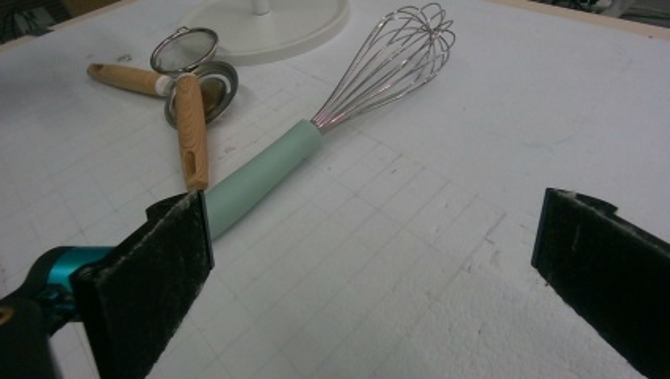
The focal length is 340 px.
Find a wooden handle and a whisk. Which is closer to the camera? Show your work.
Wooden handle: pixel (188, 112), depth ~ 26.2 cm
Whisk: pixel (400, 59), depth ~ 32.4 cm
Depths: 26.2 < 32.4
Closer to the camera: wooden handle
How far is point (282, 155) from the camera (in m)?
0.22
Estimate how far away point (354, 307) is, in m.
0.17
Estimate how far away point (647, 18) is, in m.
1.46
